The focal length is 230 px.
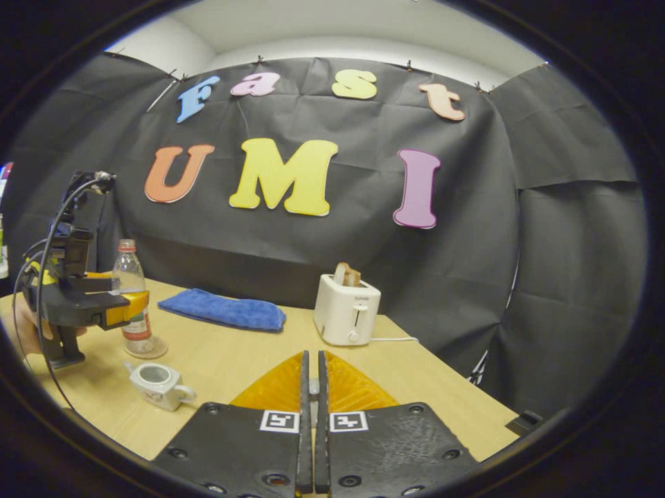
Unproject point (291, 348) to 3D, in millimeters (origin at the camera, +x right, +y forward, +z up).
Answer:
(-87, 461, -253)

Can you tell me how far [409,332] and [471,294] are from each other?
0.27m

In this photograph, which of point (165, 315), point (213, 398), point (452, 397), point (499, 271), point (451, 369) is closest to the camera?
point (213, 398)

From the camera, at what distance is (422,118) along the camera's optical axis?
0.71m

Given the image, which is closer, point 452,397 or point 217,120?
point 452,397

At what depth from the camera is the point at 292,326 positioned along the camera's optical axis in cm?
60.0

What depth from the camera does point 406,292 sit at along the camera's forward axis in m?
0.76

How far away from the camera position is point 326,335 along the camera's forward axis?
0.51 metres

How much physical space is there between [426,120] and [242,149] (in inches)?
28.10

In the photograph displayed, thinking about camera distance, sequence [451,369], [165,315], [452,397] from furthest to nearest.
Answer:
1. [165,315]
2. [451,369]
3. [452,397]

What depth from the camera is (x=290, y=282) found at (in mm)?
751

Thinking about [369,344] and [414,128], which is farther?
[414,128]

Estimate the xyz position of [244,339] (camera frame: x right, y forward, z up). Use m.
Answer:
(-0.200, 0.461, -0.237)

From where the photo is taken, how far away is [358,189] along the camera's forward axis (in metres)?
0.73

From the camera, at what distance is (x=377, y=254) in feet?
2.44

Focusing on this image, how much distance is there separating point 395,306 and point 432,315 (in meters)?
0.14

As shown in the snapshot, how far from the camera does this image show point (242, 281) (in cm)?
74.9

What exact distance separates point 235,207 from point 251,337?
1.658 feet

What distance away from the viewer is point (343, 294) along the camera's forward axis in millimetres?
497

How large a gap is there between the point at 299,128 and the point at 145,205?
69.4cm

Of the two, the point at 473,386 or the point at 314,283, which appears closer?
the point at 473,386

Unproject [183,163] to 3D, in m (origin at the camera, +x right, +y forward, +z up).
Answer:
(-0.573, 0.708, 0.407)

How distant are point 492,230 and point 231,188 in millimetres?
934
